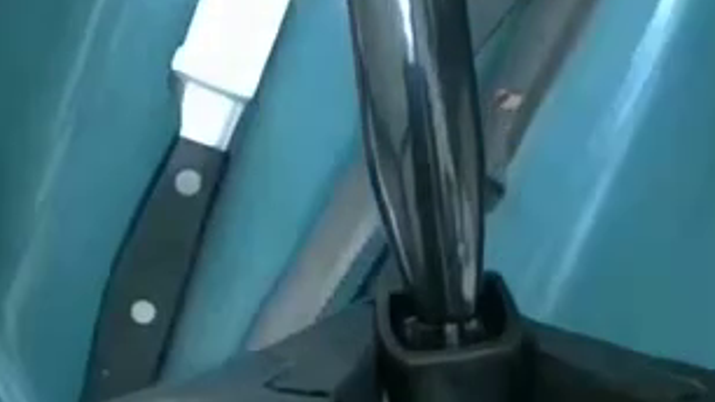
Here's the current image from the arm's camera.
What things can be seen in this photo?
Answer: A riveted dark-handled utensil, a grey bar-like object, a glossy black gripper part, a blue-green surface
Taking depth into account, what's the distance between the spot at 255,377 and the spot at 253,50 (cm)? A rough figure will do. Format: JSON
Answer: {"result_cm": 15}
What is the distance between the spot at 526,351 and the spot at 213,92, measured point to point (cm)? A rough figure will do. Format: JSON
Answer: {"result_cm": 14}
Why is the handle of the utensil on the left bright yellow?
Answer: It isn't yellow; that handle is black or dark grey.
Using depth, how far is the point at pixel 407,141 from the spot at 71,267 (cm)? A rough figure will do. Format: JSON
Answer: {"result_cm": 15}
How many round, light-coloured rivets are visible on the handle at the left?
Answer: There are two rivets visible on it.
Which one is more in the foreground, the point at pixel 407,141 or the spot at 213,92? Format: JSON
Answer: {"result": "point at pixel 407,141"}
